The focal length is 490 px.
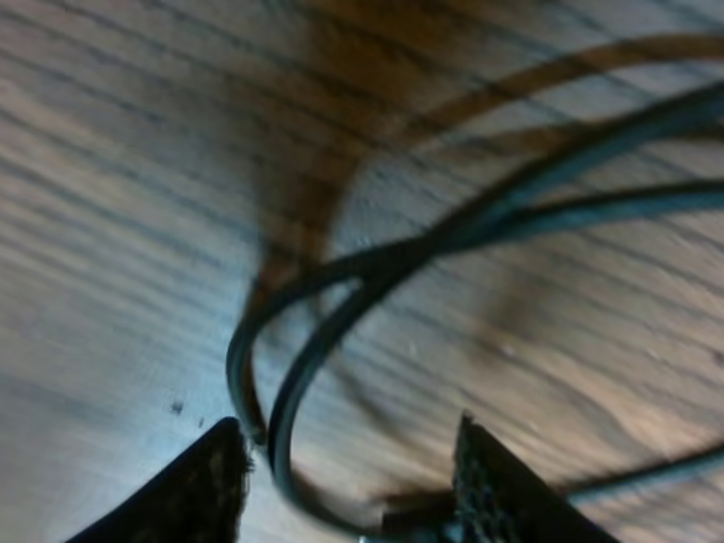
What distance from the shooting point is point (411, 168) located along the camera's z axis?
0.080 metres

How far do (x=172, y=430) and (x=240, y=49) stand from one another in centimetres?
9.6

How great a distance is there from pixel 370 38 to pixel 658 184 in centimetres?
5.1

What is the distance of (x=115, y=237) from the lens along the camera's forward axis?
0.091 meters

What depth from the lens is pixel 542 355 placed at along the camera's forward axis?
10.1 cm

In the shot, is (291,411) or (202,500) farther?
(291,411)

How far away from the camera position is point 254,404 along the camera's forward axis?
0.380ft

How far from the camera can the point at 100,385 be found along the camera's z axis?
0.382 feet

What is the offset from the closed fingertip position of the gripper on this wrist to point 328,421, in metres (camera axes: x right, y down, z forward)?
(-0.006, 0.002, 0.023)

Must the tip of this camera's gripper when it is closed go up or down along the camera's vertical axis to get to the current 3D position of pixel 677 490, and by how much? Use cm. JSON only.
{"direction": "down", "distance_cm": 2.2}

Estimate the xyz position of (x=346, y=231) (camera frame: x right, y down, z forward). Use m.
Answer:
(-0.003, -0.007, 0.087)

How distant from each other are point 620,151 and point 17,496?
18.9cm

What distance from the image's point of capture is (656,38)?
6.7 cm

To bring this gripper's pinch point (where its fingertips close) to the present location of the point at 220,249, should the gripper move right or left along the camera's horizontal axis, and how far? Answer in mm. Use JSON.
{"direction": "left", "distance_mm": 24}

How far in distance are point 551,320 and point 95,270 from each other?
90 millimetres

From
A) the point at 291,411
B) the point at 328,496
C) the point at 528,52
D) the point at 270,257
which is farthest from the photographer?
the point at 328,496

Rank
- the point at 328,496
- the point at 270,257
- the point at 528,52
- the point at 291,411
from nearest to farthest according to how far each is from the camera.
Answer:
the point at 528,52 < the point at 270,257 < the point at 291,411 < the point at 328,496

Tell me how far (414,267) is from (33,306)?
8.1 cm

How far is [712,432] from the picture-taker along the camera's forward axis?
0.112m

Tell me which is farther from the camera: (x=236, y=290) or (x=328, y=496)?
(x=328, y=496)

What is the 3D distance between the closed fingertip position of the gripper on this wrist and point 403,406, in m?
0.022

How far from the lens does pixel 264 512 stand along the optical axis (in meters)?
0.145

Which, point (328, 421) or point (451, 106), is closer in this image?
point (451, 106)

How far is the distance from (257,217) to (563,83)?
0.175ft

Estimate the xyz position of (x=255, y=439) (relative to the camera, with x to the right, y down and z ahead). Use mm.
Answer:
(-27, 42, 122)

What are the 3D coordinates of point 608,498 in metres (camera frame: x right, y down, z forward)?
(0.065, 0.060, 0.129)

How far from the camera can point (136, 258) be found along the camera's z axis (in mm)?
94
